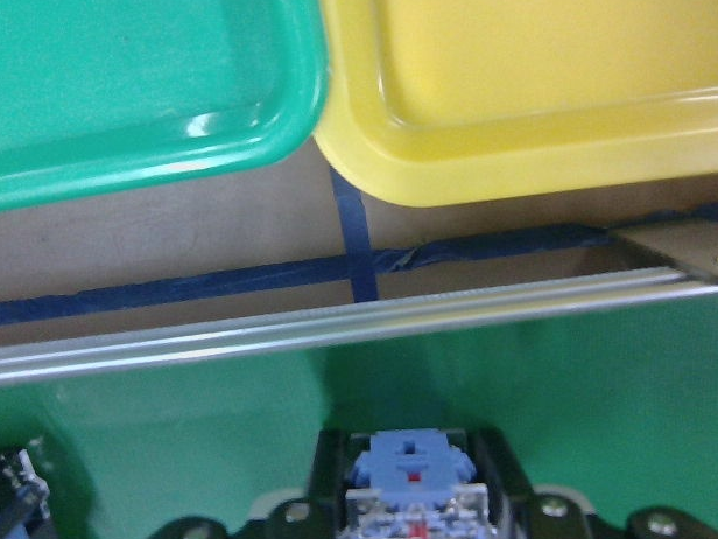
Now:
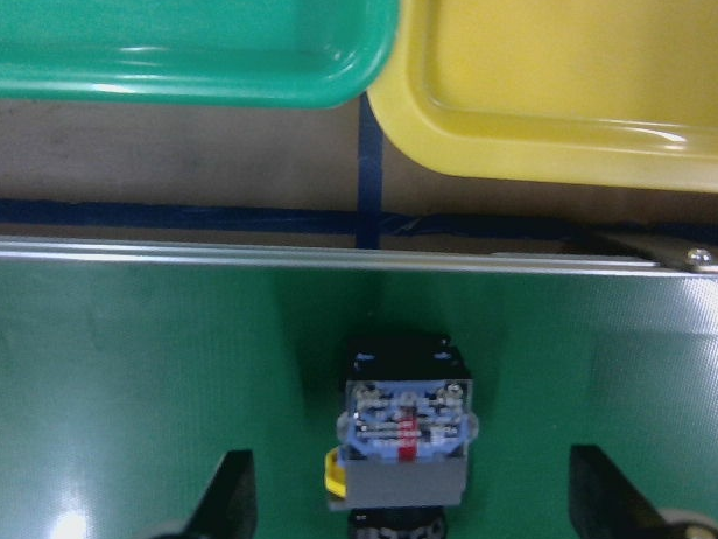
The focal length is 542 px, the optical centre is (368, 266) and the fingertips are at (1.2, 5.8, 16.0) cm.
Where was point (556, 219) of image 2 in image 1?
[573, 223]
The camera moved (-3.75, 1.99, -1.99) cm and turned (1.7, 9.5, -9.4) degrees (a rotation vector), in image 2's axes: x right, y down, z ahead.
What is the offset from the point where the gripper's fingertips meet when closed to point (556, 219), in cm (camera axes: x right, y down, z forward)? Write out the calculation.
Match in image 1: (573, 223)
Lens distortion: small
Corrected for the turn = (573, 223) rotated by (-1.7, -9.5, 9.4) degrees = (478, 266)
Disparity in x = 478 - 556 = -78 px
Pixels from centre = 478 - 368 = 110 px
Depth = (focal length · move right - pixels from centre · move ahead) / disparity = (542 · (-3.75) - 110 · (-1.99)) / (-78) = (-2032.5 - (-218.9)) / (-78) = -1813.6 / (-78) = 23.3 cm
Right of the camera = (x - centre x) · depth / focal length = (556 - 368) · 23.3 / 542 = 8.1 cm
Down from the camera = (y - centre y) · depth / focal length = (219 - 266) · 23.3 / 542 = -2.0 cm
From the fingertips = (right, down, depth) - fingertips = (8.1, -2.0, 23.3) - (1.2, 5.8, 16.0) = (6.9, -7.8, 7.3) cm
Is that point where the fingertips would close? no
